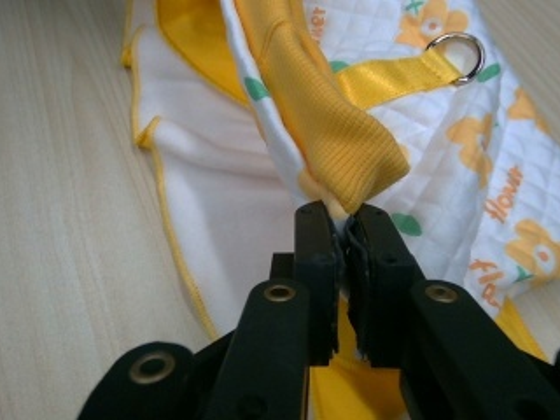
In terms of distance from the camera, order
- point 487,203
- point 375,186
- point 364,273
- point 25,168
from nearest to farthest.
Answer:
point 364,273 < point 375,186 < point 487,203 < point 25,168

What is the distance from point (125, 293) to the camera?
153 millimetres

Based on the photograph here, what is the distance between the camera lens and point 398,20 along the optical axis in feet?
0.543

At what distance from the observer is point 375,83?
0.150 meters

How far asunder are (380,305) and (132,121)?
0.153 metres

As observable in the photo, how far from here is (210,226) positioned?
0.165 meters

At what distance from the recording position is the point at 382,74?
0.151 m

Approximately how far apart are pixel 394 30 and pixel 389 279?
13.2 cm

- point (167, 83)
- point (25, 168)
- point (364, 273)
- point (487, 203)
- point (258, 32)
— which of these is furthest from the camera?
point (167, 83)

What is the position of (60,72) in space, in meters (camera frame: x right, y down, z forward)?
(-0.108, -0.068, 0.194)

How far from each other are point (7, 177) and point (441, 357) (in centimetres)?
18.5

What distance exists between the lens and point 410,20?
165mm

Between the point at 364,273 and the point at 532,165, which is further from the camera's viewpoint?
the point at 532,165

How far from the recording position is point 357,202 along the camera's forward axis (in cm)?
10.1

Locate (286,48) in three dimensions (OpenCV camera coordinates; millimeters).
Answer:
(2, -48, 113)

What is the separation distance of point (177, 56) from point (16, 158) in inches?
3.48

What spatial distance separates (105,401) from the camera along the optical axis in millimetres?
53

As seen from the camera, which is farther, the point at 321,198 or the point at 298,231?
the point at 321,198

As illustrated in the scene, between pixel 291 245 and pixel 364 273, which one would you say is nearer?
pixel 364 273

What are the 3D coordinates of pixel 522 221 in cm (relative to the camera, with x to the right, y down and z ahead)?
(9.9, 0.5, 14.8)

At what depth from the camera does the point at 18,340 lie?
145mm

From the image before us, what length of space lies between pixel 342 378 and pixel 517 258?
8.2 cm

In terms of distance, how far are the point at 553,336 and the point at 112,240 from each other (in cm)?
18.7
